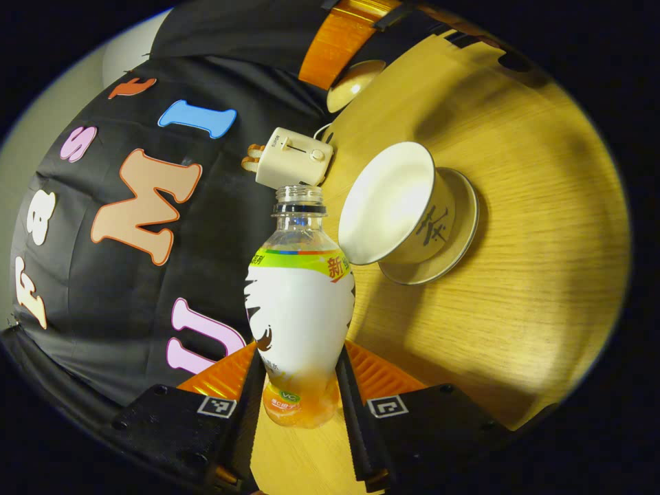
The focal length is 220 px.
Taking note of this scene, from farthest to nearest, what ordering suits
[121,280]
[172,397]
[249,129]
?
[249,129], [121,280], [172,397]

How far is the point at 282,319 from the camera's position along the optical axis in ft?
0.292

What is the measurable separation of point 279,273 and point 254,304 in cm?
2.2

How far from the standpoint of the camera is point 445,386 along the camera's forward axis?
0.220ft

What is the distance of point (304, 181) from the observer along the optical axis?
0.527 metres

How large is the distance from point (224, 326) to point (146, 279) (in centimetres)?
29.9

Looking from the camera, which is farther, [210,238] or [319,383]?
[210,238]

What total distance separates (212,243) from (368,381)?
2.106 feet

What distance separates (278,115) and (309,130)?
130 mm

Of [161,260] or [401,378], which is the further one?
[161,260]

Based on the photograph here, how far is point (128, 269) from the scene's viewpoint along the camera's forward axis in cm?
45.6

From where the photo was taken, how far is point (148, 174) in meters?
0.502

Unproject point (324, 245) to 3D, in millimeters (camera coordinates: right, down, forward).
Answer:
(-2, -1, 103)

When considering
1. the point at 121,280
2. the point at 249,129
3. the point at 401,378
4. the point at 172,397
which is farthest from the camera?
the point at 249,129

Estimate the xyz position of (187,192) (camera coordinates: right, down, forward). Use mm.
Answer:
(-442, -202, 567)

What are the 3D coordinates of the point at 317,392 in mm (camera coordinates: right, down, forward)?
(-4, 93, 100)

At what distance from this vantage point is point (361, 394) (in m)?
0.074

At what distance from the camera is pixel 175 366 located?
1.576 feet

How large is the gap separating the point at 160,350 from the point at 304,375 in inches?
27.58

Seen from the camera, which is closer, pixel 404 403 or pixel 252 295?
pixel 404 403

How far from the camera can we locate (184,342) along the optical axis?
0.514 m

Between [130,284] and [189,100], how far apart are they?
2.541 feet

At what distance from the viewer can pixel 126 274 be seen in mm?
450
